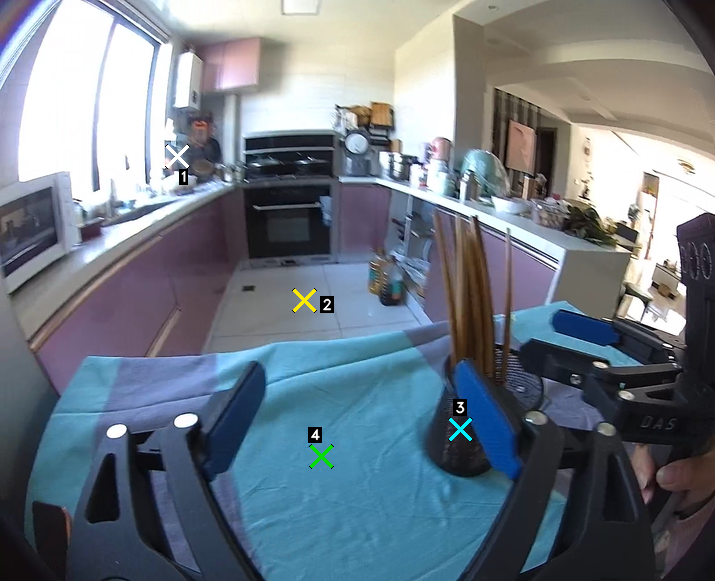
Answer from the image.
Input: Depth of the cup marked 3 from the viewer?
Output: Approximately 20.0 centimetres.
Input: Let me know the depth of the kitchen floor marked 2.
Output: Approximately 184.2 centimetres.
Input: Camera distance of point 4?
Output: Approximately 20.3 centimetres.
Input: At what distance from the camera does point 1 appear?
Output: Approximately 163.6 centimetres.
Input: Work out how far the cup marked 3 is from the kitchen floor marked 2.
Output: Approximately 170.6 centimetres.
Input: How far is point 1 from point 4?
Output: Approximately 233.6 centimetres.
